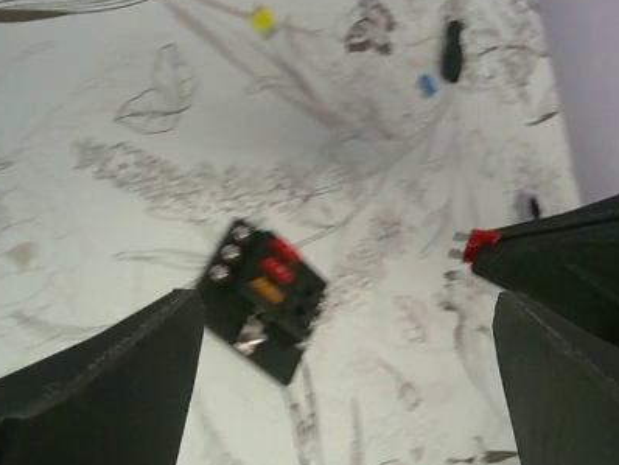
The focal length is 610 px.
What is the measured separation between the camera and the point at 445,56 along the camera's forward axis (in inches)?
22.99

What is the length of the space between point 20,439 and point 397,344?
406 mm

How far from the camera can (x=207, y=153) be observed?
1.244 feet

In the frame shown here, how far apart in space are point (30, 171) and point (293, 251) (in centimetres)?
14.9

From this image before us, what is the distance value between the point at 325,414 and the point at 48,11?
0.944 ft

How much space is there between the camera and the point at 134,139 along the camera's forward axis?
348 millimetres

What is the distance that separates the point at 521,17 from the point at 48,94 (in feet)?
1.986

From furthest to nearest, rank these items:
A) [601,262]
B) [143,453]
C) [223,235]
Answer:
[223,235]
[601,262]
[143,453]

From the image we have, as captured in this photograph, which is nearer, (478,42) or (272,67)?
(272,67)

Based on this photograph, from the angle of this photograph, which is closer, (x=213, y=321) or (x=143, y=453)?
(x=143, y=453)

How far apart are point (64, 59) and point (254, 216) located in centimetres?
14.0

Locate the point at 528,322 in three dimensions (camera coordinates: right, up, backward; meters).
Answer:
(0.044, -0.018, -0.119)

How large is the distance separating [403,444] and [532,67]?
500 mm

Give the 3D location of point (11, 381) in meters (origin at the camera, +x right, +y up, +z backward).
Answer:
(-0.044, -0.022, -0.093)

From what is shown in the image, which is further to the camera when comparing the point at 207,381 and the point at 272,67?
the point at 272,67

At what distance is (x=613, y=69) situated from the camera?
0.741m

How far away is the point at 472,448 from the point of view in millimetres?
498

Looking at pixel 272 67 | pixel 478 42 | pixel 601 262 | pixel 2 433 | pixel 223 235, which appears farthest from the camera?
pixel 478 42

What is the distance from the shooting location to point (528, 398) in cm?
11.8

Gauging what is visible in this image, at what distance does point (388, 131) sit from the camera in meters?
0.505

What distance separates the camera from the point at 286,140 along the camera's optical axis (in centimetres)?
42.6

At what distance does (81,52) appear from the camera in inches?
13.26

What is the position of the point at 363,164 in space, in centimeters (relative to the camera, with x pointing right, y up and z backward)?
(4.3, 5.4, -47.7)
